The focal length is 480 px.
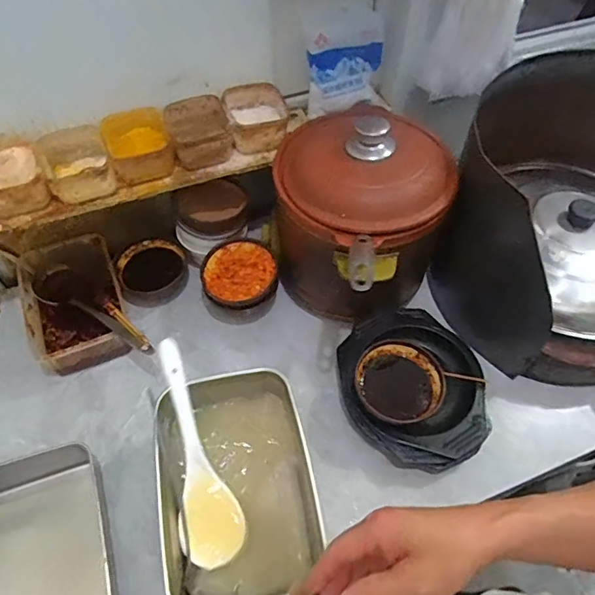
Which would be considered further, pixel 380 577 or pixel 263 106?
pixel 263 106

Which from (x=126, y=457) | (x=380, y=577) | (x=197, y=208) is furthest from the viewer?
(x=197, y=208)

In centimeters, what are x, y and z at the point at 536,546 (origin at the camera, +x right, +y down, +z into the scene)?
(18.3, 19.1, 36.8)

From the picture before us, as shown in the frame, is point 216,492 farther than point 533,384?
No

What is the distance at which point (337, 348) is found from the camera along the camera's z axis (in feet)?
2.33

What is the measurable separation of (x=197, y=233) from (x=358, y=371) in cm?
32.5

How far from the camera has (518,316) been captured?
2.348ft

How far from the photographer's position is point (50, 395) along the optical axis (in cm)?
69.7

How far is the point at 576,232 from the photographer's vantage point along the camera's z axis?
2.233ft

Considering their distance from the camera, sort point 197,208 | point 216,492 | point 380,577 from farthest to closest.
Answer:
1. point 197,208
2. point 216,492
3. point 380,577

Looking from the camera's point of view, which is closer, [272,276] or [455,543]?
[455,543]

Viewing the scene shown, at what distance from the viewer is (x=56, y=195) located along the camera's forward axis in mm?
609

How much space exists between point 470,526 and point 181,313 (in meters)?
0.53

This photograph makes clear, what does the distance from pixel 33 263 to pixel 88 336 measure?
163 mm

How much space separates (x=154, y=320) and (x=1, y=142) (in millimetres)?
312

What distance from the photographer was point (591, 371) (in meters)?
0.65

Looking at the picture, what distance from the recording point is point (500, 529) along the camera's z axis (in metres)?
0.38

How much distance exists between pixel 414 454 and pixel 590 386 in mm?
292

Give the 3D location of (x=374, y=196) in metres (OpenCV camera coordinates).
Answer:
(0.090, -0.117, 0.559)

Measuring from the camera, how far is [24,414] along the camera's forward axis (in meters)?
0.68

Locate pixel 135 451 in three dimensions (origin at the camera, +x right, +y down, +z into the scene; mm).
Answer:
(-220, 209, 654)

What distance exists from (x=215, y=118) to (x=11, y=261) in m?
0.40

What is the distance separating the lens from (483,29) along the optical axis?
2.001 feet
